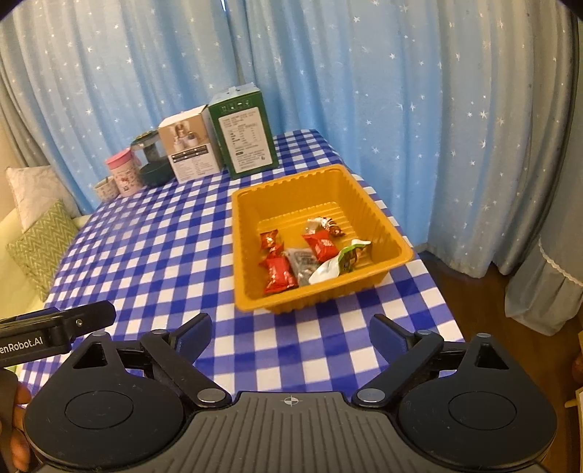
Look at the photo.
What distance separates the spot at pixel (x=107, y=253) from the spot at pixel (x=211, y=126), in millimeters? Number only.
445
What distance separates the spot at pixel (x=267, y=141) from the spot at pixel (x=324, y=374), in millimeters? Number only.
532
What distance separates the spot at pixel (x=394, y=163) from the spot at pixel (x=333, y=280), in millimeters? Number only.
811
Is the spot at pixel (x=237, y=260) further back in the scene than the spot at pixel (x=211, y=126)?
no
